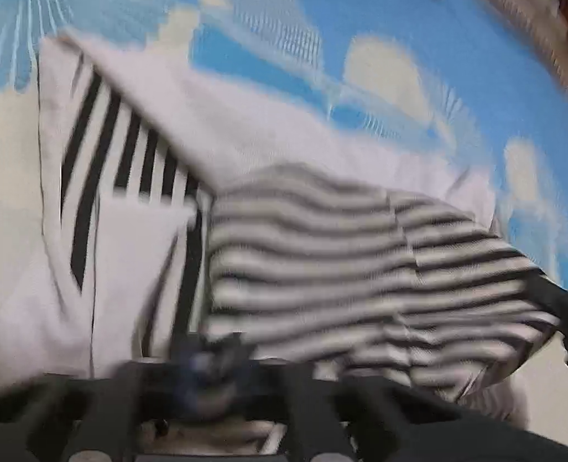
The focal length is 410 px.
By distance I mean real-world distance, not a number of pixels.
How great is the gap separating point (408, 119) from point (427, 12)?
0.336 meters

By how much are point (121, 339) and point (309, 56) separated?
0.308m

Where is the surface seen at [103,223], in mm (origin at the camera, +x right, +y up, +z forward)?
(-94, 4, 201)

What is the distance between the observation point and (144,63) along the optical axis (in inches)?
9.83

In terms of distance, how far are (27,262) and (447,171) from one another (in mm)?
396

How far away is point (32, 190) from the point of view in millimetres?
197

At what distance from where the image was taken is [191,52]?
0.292 m

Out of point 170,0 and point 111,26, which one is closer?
point 111,26

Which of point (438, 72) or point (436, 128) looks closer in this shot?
point (436, 128)

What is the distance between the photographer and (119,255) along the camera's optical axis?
0.199 m

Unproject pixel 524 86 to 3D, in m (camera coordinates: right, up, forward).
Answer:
(0.566, 0.328, 0.791)

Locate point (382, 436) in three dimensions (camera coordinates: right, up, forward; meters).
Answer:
(0.020, -0.039, 0.070)

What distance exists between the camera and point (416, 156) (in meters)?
0.398

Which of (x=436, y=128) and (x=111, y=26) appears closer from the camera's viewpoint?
(x=111, y=26)

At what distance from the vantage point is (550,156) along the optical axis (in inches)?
28.11

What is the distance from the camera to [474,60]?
64.8 cm

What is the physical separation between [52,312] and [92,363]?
32mm

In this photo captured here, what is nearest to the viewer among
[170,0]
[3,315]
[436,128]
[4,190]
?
[3,315]

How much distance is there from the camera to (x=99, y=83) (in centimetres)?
22.9

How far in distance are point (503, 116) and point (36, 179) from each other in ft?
2.265

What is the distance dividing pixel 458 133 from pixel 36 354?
513 millimetres

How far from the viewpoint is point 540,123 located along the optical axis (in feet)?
2.496

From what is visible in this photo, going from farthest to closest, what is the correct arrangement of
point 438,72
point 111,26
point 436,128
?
point 438,72, point 436,128, point 111,26
